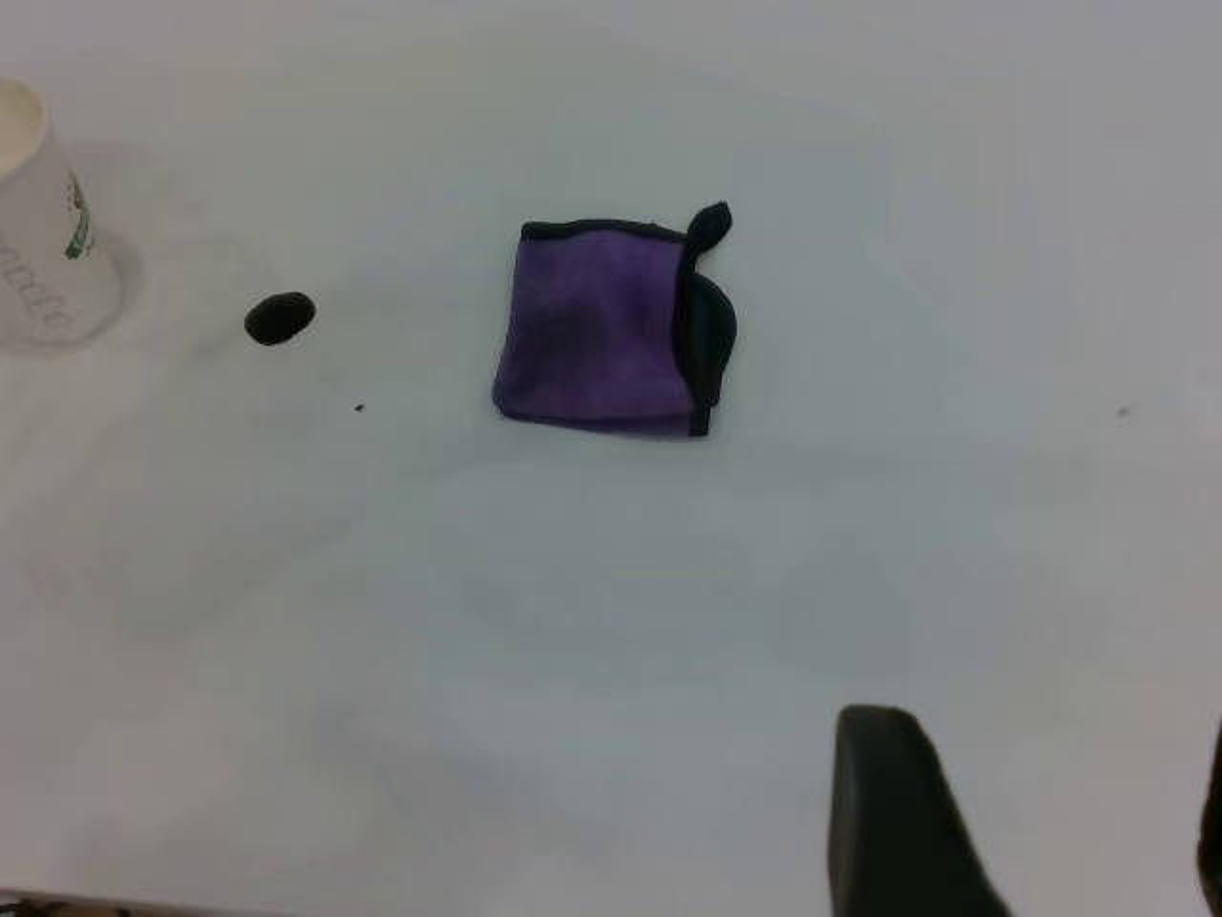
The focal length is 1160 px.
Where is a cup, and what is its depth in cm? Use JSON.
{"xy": [42, 218], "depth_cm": 55.2}
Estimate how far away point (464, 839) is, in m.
0.46
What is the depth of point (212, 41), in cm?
74.1
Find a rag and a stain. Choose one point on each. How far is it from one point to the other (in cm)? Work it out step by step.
Rag: at (608, 327), depth ≈ 58.4 cm
Stain: at (281, 319), depth ≈ 61.4 cm
Offset across the image ≈ 17.2 cm
Depth offset = 61.4 − 58.4 = 3.0 cm
Straight-line distance = √(offset across the image² + depth offset²) = √(17.2² + 3.0²) = 17.5 cm
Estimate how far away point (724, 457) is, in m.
0.55
